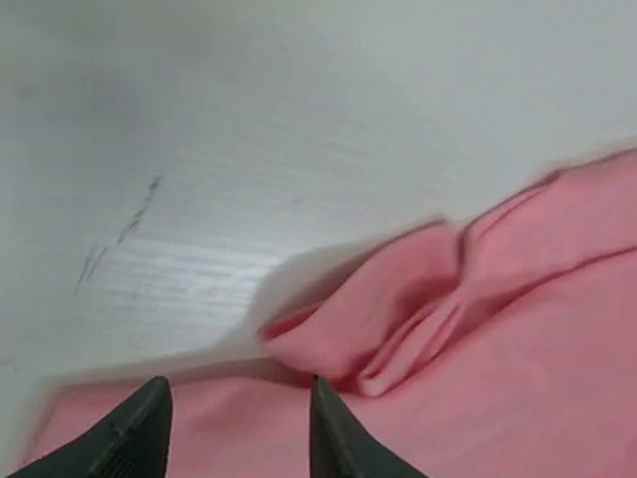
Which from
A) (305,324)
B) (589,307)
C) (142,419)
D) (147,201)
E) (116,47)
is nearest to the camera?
(142,419)

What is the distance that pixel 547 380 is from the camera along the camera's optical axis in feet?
1.21

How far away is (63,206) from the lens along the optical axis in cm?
20.1

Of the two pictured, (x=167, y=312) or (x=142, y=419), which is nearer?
(x=142, y=419)

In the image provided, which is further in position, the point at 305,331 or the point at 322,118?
the point at 305,331

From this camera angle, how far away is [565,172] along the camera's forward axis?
302 millimetres

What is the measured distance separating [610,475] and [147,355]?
1.193ft

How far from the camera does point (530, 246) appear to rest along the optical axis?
12.22 inches

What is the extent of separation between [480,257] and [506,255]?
0.01 metres

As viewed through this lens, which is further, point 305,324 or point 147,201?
point 305,324

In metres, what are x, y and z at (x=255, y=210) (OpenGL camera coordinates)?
(-0.022, 0.009, -0.235)

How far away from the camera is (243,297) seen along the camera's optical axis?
24.9 cm

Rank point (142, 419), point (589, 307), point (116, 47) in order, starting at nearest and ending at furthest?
point (142, 419) → point (116, 47) → point (589, 307)

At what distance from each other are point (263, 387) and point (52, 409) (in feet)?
0.26

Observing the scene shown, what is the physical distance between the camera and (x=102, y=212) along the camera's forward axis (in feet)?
0.68

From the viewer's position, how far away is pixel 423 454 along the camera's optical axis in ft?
1.12

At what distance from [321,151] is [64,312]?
0.332 ft

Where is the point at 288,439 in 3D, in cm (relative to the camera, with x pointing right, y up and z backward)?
(-1.3, -8.5, -28.1)

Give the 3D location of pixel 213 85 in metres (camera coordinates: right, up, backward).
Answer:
(-0.032, 0.046, -0.209)

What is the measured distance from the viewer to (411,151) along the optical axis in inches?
10.11

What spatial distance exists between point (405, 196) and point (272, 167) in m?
0.06

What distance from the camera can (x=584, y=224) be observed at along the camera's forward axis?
323 millimetres

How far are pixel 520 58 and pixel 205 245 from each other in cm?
13.4
